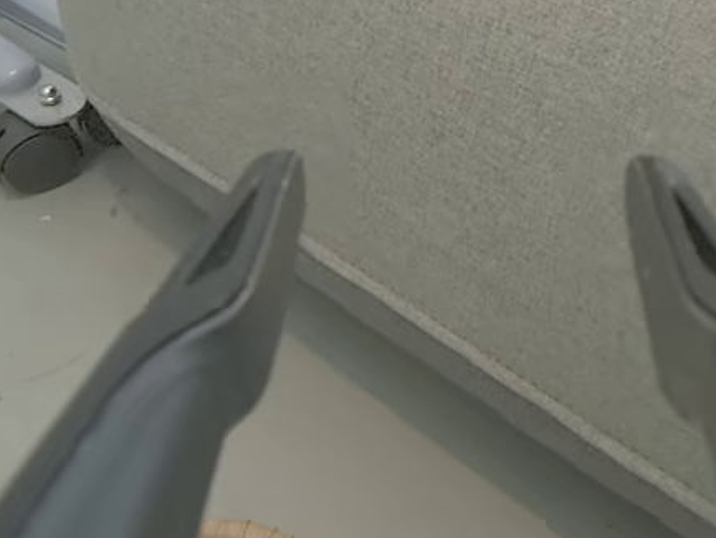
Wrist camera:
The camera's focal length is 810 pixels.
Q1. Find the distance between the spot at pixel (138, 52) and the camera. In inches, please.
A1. 16.4 inches.

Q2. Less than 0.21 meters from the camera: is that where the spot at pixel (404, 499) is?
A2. No.

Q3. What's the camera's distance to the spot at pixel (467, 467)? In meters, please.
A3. 0.474 meters.

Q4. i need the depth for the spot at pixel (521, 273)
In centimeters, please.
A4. 32.4 centimeters.

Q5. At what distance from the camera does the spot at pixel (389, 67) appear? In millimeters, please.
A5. 307 millimeters.

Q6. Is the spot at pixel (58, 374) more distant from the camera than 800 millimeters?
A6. No.

